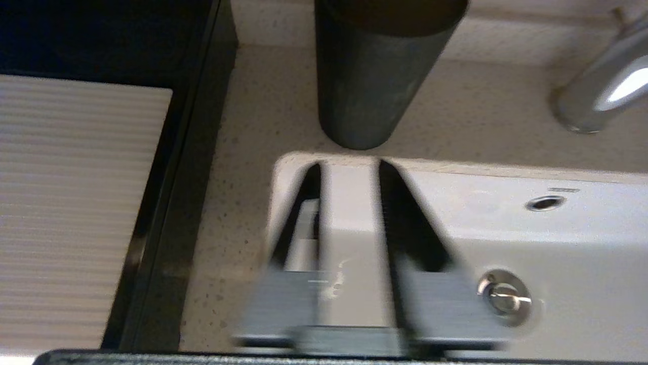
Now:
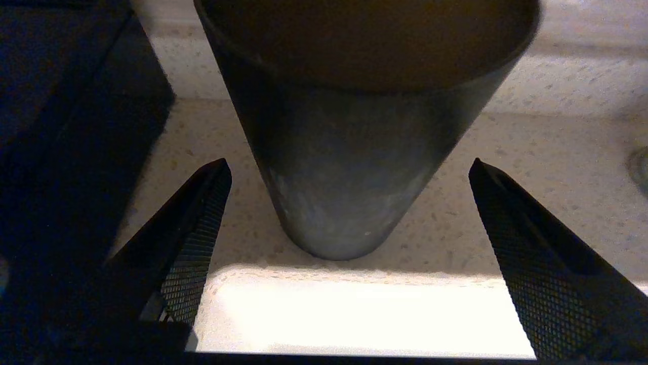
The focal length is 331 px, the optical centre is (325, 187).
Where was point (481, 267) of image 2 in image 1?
[446, 156]
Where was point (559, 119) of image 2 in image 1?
[509, 66]
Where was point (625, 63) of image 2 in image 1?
[551, 27]
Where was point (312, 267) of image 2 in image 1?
[342, 153]
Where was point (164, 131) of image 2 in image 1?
[234, 67]
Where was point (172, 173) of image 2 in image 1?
[245, 95]
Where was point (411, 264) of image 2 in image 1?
[403, 154]
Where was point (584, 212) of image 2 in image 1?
[515, 126]
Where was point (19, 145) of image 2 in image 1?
[192, 64]
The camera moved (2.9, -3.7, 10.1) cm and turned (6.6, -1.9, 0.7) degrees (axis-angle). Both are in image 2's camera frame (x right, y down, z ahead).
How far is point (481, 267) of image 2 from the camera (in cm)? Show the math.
Same point in image 1: (446, 156)
Lens distortion: small
Corrected for the turn = (446, 156) rotated by (-6.6, 1.9, -0.7) degrees = (458, 193)
Shift in y = 193 - 267 = -74 px
Pixels from centre = 193 - 187 = 6 px
Depth = (focal length * move down - pixels from centre * move ahead) / shift = (331 * (-3.7) - 6 * 10.1) / (-74) = (-1224.7 - 60.6) / (-74) = -1285.3 / (-74) = 17.4 cm
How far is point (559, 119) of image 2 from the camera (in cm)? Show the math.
Same point in image 1: (509, 66)
Lens distortion: small
Corrected for the turn = (509, 66) rotated by (-6.6, 1.9, -0.7) degrees = (516, 104)
Shift in x = 516 - 559 = -43 px
Pixels from centre = 516 - 325 = 191 px
Depth = (focal length * move right - pixels from centre * move ahead) / shift = (331 * 2.9 - 191 * 10.1) / (-43) = (959.9 - 1929.1) / (-43) = -969.2 / (-43) = 22.5 cm
